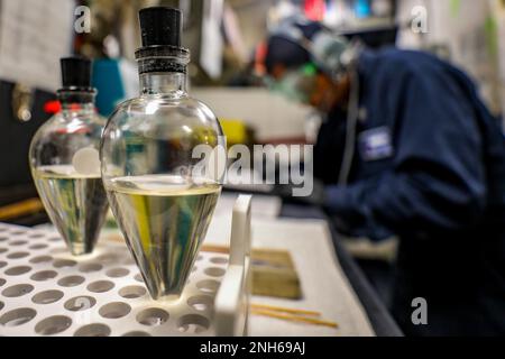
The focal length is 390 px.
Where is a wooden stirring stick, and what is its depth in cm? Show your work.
Position in the image: (295, 318)
Edge pixels: (251, 311), (338, 325)
Size in the image = √((338 − 251)² + (325 − 311)²) = 88 px
Real size ≈ 8.8 cm
Distance from the camera = focal length × real size ÷ size in the image = 390 × 8.8 ÷ 88 = 39.0 cm
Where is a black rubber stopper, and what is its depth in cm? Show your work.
Position in the image: (161, 26)
Edge pixels: (140, 21), (181, 30)
Size in the image = √((181 − 140)² + (30 − 21)²) = 42 px
Real size ≈ 2.7 cm
Distance from the camera = focal length × real size ÷ size in the image = 390 × 2.7 ÷ 42 = 25.1 cm
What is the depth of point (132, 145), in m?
0.26
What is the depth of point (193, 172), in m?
0.28
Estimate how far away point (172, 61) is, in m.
0.26
